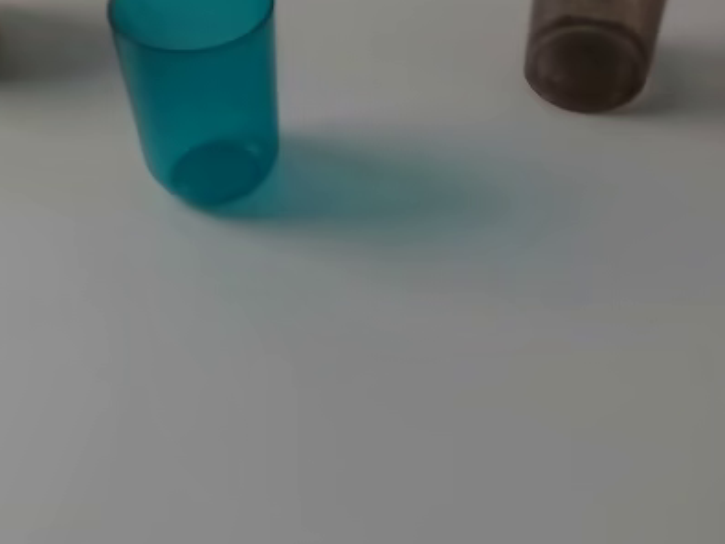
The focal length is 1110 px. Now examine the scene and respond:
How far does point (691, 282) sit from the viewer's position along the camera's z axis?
47.1 cm

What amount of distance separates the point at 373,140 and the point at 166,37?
4.27 inches

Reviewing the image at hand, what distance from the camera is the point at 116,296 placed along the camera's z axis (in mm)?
463

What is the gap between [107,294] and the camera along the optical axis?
0.464 metres

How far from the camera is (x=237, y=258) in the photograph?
47.6cm

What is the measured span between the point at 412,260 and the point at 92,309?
13.5 cm

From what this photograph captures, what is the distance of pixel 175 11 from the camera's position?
46.9 cm

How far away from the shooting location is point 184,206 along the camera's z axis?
1.621 feet

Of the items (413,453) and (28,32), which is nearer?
(413,453)

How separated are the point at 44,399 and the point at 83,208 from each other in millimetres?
99

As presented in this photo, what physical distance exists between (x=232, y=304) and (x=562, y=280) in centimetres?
13.8

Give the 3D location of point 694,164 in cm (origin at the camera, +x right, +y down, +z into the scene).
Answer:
(15.2, -4.9, 51.5)

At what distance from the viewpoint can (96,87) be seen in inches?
21.52

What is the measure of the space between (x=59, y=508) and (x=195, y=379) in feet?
0.228

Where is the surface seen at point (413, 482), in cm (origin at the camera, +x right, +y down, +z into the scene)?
(1.9, 7.6, 41.0)

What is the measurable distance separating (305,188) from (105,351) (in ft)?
0.388

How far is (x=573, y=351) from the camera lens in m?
0.448

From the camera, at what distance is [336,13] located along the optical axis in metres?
0.581

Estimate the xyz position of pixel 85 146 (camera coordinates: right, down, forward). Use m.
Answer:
(-0.129, -0.059, 0.519)
